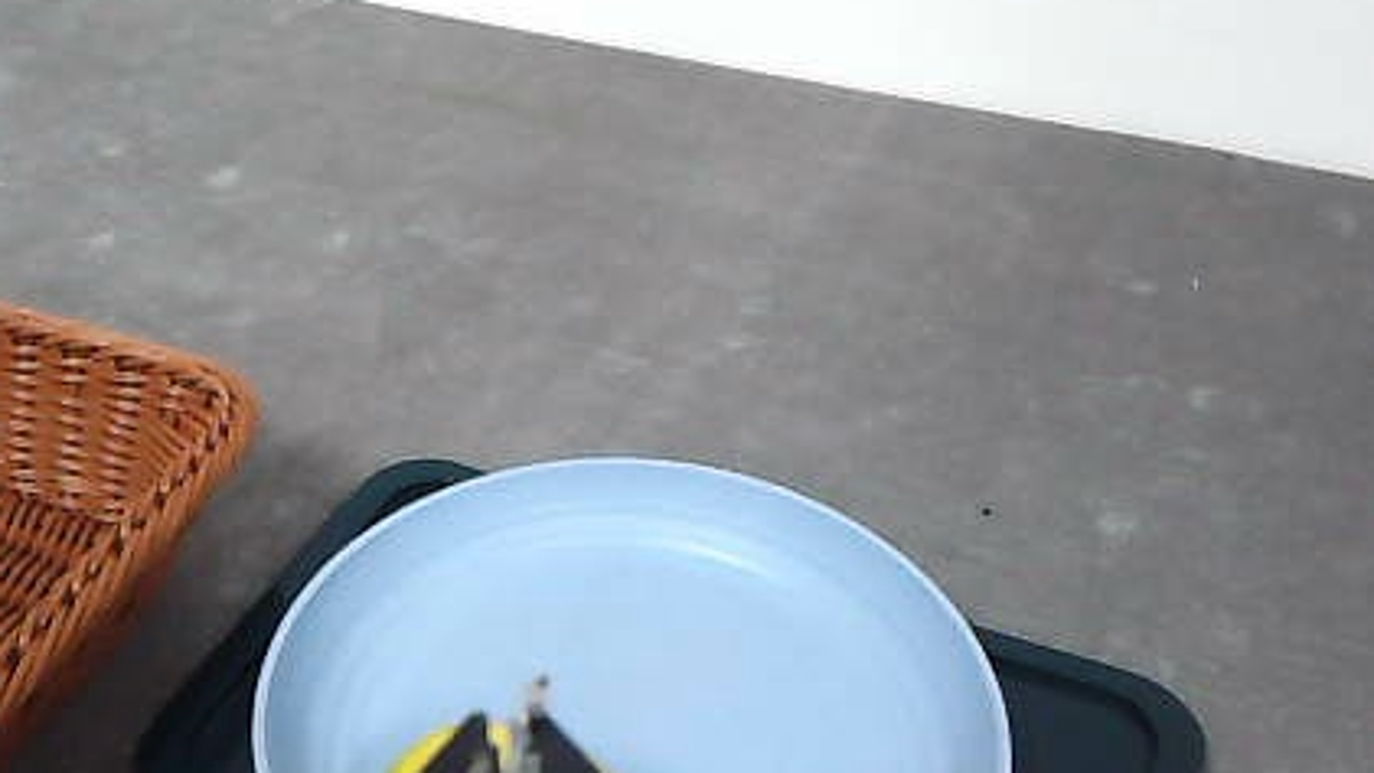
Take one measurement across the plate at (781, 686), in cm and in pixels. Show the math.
True span ≈ 19.8 cm
Edges: (279, 629), (1009, 772)
Span in the image = √((1009 - 279)² + (772 - 629)²) = 744 px
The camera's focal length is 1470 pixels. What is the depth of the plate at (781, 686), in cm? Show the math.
Distance = focal length × true span / span in the image = 1470 × 19.8 / 744 = 39.1 cm
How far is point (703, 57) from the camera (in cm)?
76.7
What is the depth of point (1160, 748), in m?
0.407
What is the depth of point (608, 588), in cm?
45.5
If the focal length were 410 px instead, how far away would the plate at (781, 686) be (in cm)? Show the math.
Distance = focal length × true span / span in the image = 410 × 19.8 / 744 = 10.9 cm
